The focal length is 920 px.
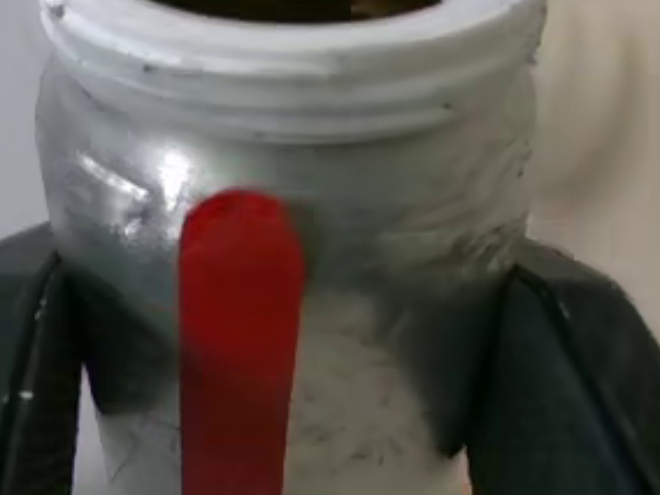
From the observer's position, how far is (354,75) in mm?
61

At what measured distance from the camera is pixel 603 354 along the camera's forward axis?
7.4cm

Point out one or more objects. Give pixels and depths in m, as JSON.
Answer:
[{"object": "jar", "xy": [282, 231], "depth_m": 0.066}]

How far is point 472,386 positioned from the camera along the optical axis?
88mm

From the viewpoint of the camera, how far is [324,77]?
2.39 inches

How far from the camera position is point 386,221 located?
0.068 metres

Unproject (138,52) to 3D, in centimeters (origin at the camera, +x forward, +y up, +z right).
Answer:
(6.2, 1.4, -1.3)

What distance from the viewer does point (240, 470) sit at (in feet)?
0.266

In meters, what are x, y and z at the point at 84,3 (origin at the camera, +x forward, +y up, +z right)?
(0.066, 0.018, -0.018)

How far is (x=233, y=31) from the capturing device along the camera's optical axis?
6.3 centimetres

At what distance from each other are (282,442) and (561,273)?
29 millimetres

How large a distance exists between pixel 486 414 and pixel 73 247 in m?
0.043

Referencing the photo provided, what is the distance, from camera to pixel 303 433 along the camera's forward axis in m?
0.078

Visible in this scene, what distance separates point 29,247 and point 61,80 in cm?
2.0
